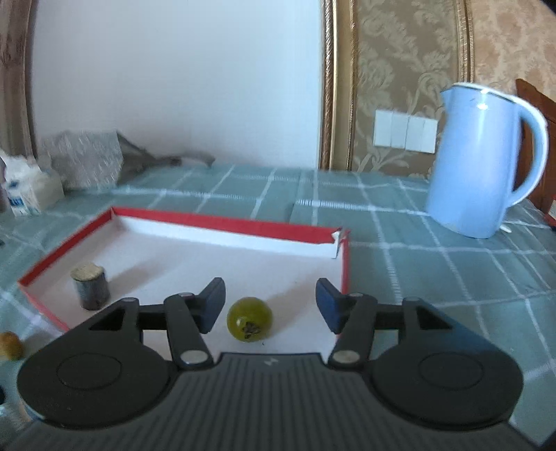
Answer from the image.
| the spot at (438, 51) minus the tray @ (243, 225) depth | 0.15 m. |
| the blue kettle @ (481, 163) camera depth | 0.28 m. |
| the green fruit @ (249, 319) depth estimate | 0.17 m. |
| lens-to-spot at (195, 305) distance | 0.10 m. |
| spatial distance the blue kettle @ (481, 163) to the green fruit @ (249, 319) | 0.38 m. |
